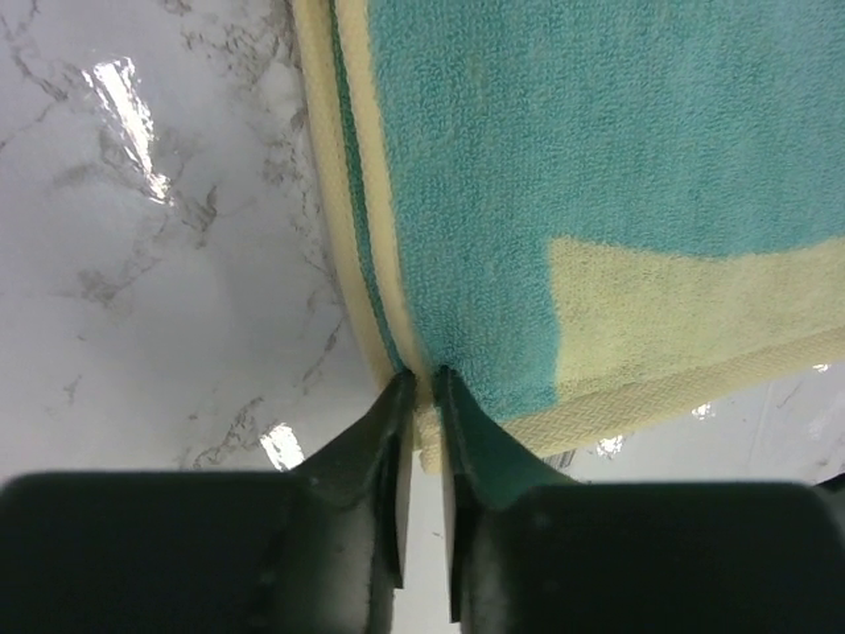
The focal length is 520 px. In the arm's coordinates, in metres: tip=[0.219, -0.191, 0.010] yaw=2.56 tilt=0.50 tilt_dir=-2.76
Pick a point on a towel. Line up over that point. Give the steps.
Towel: at (585, 194)
Going straight down, the gripper lands at: (424, 383)
Error right in the image ≈ 0.042 m
Error up in the image ≈ 0.052 m
Image right, in the arm's axes = (cos(yaw), sin(yaw)) = (cos(2.56), sin(2.56)) = (-0.836, 0.549)
Image up, in the arm's axes = (-sin(yaw), cos(yaw)) = (-0.549, -0.836)
Move = error right × image right + error up × image up = 0.042 × (-0.836, 0.549) + 0.052 × (-0.549, -0.836) = (-0.064, -0.020) m
New position = tip + move = (0.219, -0.191) + (-0.064, -0.020) = (0.155, -0.211) m
Length of the move = √((-0.064)² + (-0.020)²) = 0.067 m
Lined up to begin with (within 0.02 m)? 0.067 ≥ 0.02, so no
